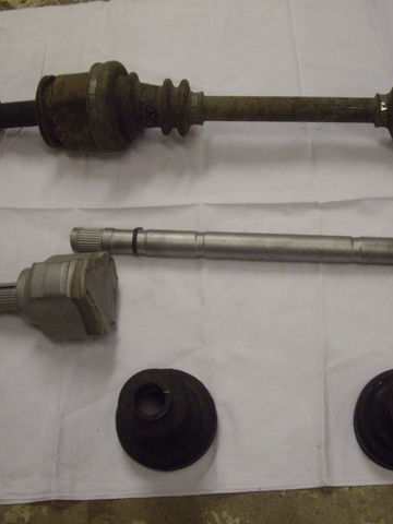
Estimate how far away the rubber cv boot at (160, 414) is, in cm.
64.9
